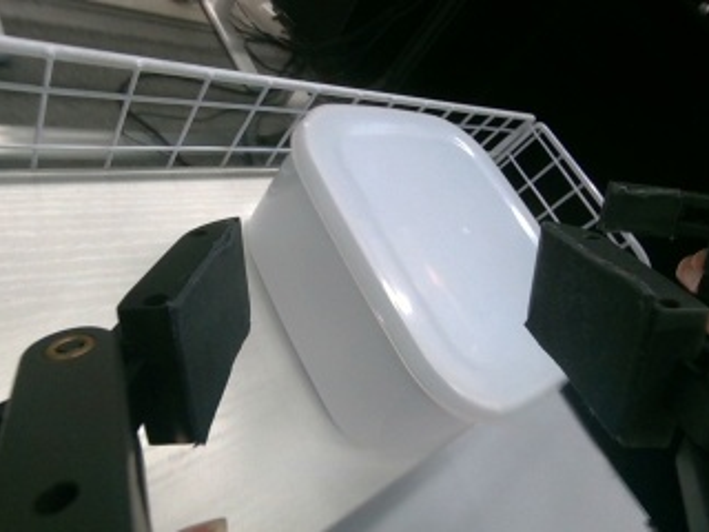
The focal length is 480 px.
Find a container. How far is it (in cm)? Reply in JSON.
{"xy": [393, 227], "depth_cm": 33.6}
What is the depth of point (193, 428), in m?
0.080
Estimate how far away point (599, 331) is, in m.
0.087
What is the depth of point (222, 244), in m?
0.095
